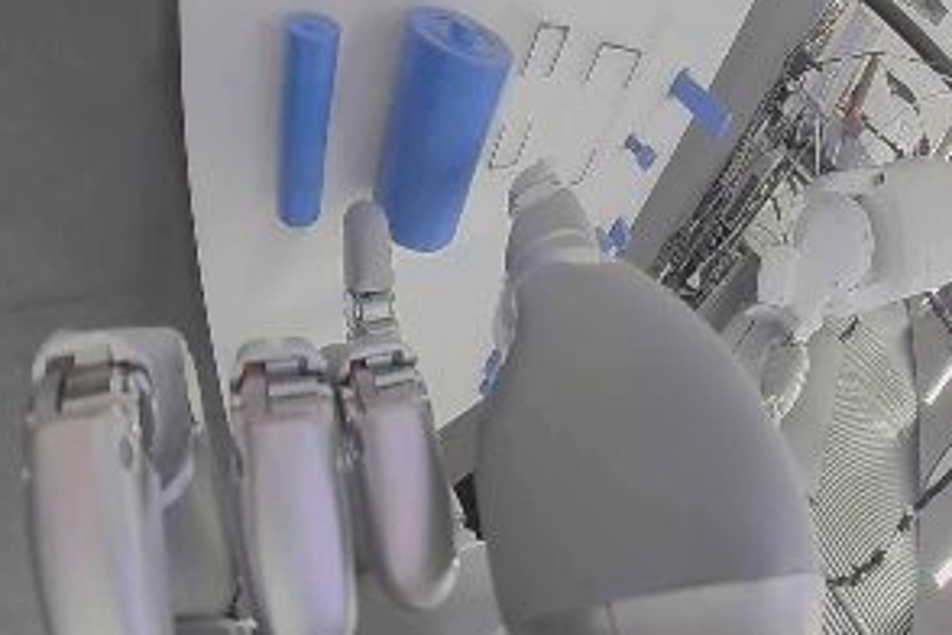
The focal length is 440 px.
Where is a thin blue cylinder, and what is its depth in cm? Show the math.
Location: (306, 111)
Opposite edges: (304, 225), (311, 14)
Apparent size = sqrt((311 - 304)**2 + (225 - 14)**2) = 211 px
Real size ~ 5.2 cm
Distance from the camera = focal length * real size / apparent size = 440 * 5.2 / 211 = 10.8 cm
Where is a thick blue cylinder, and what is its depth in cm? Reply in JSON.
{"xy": [445, 127], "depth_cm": 12.2}
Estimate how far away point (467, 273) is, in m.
0.248
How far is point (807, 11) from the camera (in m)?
0.447
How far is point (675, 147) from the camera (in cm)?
37.0
